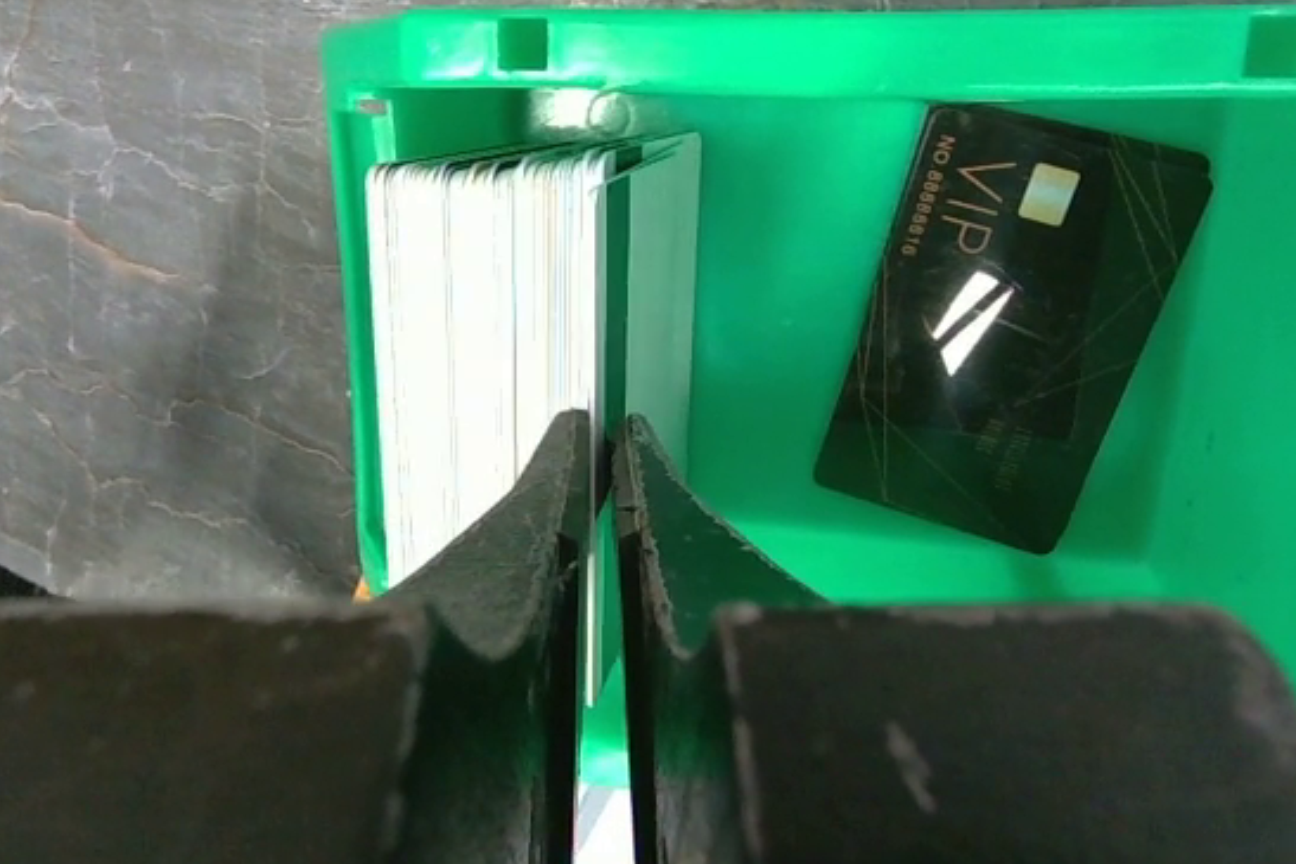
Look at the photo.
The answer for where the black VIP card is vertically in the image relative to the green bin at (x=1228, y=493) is up.
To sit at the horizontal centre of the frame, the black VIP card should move left.
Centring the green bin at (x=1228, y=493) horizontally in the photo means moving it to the left.
